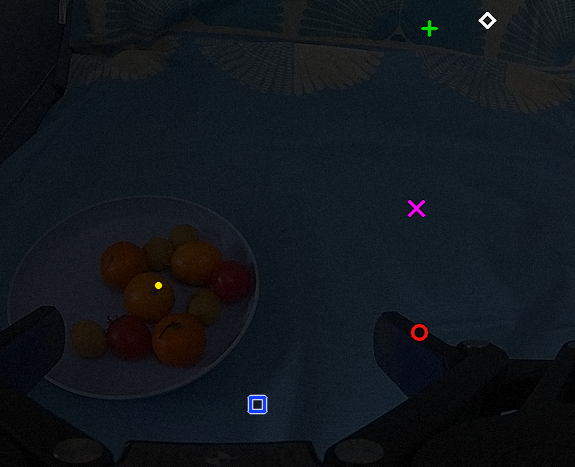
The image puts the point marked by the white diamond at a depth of 0.60 meters.
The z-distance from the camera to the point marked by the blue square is 0.30 meters.
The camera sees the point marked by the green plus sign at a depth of 0.61 meters.
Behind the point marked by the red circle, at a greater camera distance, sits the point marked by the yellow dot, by 0.22 meters.
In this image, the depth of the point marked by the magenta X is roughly 0.44 meters.
